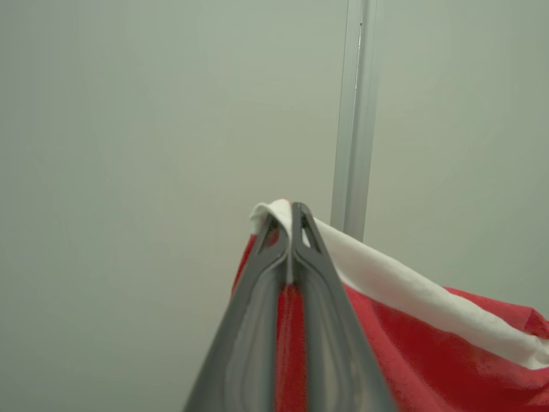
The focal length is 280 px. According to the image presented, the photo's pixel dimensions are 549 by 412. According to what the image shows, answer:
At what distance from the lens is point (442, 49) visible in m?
0.469

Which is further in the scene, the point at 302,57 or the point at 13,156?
the point at 302,57

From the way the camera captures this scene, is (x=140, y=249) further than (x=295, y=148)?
No

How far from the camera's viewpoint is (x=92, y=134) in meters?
0.391

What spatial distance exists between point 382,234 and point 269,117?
12.10 inches

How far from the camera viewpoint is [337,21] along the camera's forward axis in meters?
0.460

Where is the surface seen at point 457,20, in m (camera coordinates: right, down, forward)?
(0.325, -0.330, 0.463)

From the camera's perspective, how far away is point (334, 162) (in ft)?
1.613

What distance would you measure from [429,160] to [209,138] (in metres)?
0.394

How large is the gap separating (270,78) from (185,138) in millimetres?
169

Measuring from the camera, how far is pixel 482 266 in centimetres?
59.0

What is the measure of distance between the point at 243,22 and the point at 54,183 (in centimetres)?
37.2

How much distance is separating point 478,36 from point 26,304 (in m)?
0.859

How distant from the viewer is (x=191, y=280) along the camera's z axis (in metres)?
0.446

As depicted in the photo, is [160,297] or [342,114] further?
[342,114]

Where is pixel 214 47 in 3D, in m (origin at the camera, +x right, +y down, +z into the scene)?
(-0.093, -0.247, 0.419)

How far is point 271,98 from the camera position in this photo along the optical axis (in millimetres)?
450

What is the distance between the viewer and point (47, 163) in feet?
1.248

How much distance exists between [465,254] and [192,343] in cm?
56.4

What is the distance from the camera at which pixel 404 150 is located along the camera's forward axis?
0.499 meters

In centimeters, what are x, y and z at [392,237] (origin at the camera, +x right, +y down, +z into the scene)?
(23.1, 6.1, 54.0)
